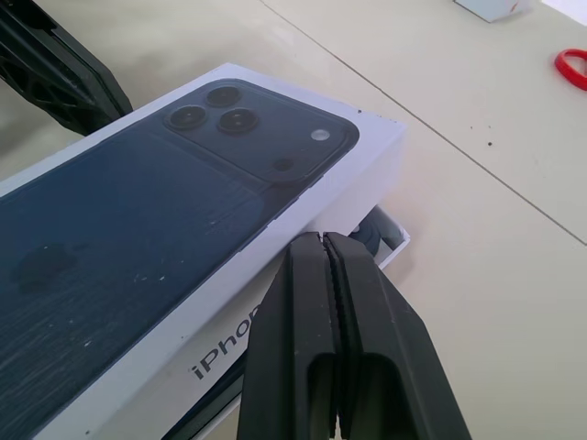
How far away does the spot at pixel (267, 58) sit from the point where this was shot in metres? Digits only.
0.301
Am I right that the spot at pixel (169, 158) is closer to the camera than the spot at pixel (83, 305), or not?
no
Checking: how far is the spot at pixel (259, 244) from my camera right now in metres? Digits only.
0.095
Calculate the distance from the spot at pixel (267, 58) to the spot at pixel (259, 244). Report lengths in metres. Digits only.
0.250
How far does the spot at pixel (256, 151) lie from the point of view of this shot in metres? Digits only.
0.121
what's the real distance the spot at pixel (169, 158) to the spot at pixel (256, 151)
Report lengths in metres. Digits only.
0.030
Pick the farther one: the spot at pixel (208, 123) or the spot at pixel (37, 340).
spot at pixel (208, 123)
